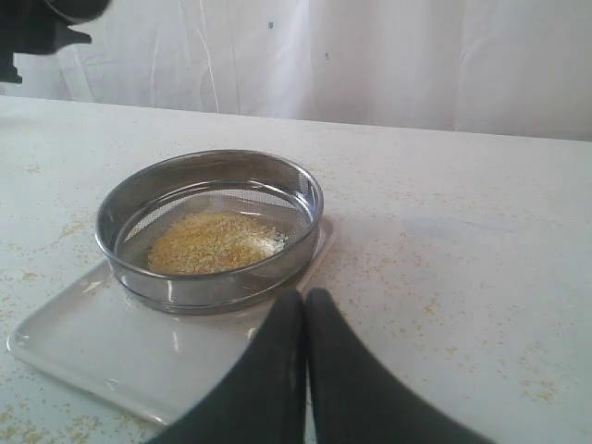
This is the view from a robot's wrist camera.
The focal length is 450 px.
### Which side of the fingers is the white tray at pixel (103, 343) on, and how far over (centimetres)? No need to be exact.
15 centimetres left.

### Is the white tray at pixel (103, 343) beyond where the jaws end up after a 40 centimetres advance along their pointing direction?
No.

